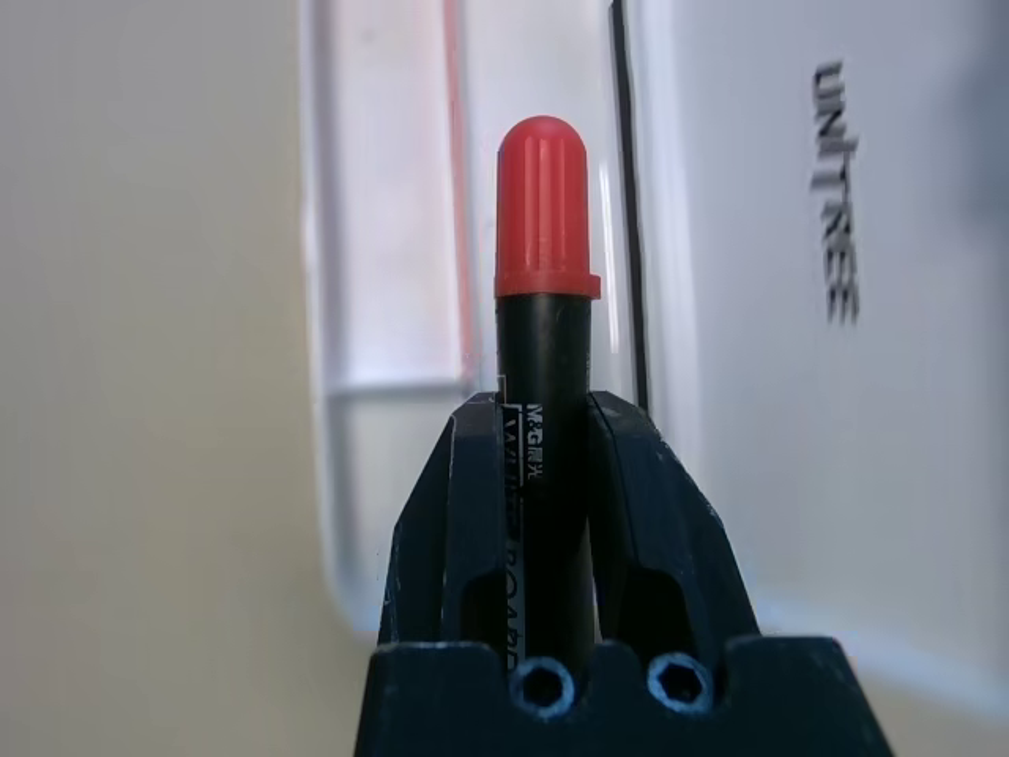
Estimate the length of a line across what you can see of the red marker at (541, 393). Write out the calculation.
Physical size ≈ 1.7 cm
Edges: (500, 393), (587, 393)
Apparent size = 587 − 500 = 87 px
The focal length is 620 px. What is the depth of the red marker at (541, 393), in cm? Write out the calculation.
Depth = focal length × physical size / apparent size = 620 × 1.7 / 87 = 12.1 cm
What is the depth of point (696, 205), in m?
0.16
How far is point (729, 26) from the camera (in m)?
0.15
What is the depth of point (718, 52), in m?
0.15
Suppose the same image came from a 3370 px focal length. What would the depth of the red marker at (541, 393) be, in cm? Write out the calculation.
Depth = focal length × physical size / apparent size = 3370 × 1.7 / 87 = 65.9 cm
